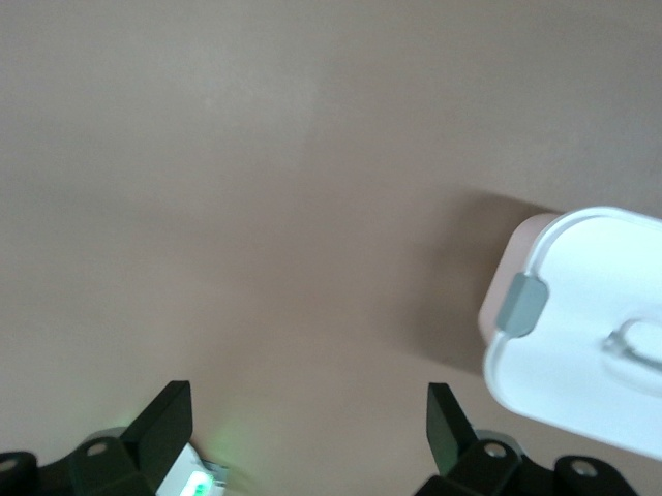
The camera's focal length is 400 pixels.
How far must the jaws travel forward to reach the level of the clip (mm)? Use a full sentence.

In the pointing direction, the distance still to close between the jaws and the clip is 240 mm.

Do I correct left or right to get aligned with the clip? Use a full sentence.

Relative to my fingers, the clip is on my right.

